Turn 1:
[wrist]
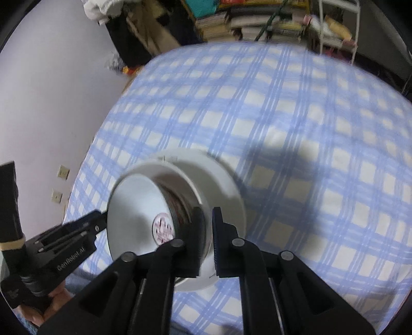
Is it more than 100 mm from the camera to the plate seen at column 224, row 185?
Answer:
yes
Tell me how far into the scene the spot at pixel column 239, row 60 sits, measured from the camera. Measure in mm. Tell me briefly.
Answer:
265 mm or so.
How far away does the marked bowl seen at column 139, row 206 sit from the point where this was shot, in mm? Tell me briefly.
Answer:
It's roughly 165 mm from the lens.
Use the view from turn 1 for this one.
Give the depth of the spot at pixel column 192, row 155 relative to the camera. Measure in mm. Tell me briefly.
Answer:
It's 191 mm away.
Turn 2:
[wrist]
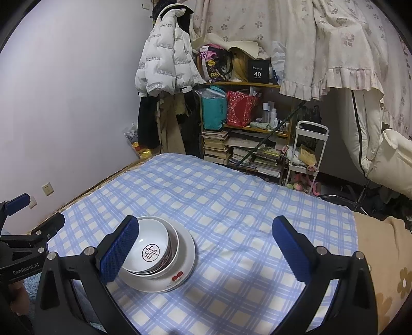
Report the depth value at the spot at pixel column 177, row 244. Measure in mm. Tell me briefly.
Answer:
I'd say 261 mm.
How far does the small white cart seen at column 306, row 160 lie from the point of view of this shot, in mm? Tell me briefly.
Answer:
Roughly 790 mm.
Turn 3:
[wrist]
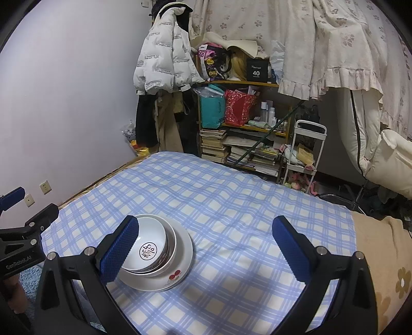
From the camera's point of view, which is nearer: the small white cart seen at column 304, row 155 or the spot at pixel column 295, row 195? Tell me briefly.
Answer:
The spot at pixel column 295, row 195, I think.
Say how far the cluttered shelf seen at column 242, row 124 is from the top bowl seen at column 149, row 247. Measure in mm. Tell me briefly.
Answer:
Looks like 1012 mm.
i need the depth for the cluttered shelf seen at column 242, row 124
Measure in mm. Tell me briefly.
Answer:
Somewhere near 1078 mm.
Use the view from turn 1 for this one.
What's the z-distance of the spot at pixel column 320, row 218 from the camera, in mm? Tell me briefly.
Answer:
Estimated at 141 mm.
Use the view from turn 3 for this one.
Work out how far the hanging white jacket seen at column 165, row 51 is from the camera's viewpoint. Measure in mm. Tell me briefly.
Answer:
That's 779 mm.
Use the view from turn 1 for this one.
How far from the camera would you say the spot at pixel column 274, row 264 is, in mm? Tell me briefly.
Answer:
The spot at pixel column 274, row 264 sits about 62 mm away.
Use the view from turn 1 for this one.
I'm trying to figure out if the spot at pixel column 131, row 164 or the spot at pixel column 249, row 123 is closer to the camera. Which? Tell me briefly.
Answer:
The spot at pixel column 249, row 123 is nearer the lens.
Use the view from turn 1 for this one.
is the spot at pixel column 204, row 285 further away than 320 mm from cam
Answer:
no
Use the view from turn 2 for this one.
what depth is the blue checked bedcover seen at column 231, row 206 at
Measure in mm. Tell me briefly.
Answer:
Roughly 440 mm from the viewpoint.
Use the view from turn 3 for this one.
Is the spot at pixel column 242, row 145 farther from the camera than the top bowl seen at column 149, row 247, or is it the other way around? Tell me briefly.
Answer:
the spot at pixel column 242, row 145
